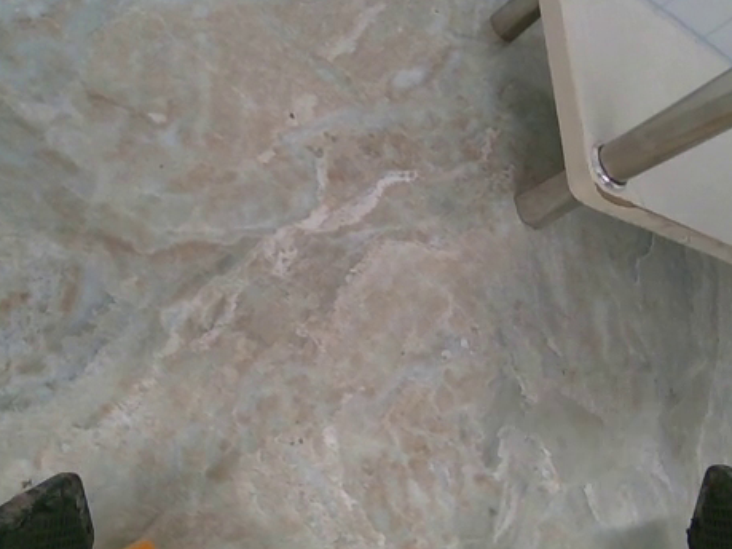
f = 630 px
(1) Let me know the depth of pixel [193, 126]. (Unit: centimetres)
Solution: Roughly 29.6 centimetres.
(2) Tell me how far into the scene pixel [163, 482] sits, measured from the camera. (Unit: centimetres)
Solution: About 23.5 centimetres.
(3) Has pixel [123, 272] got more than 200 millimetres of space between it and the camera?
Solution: Yes.
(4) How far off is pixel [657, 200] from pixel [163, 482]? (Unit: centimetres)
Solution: ~32.2 centimetres
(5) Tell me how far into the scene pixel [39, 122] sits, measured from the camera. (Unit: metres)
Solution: Pixel [39, 122] sits about 0.257 metres away.
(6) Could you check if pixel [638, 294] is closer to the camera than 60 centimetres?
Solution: Yes.
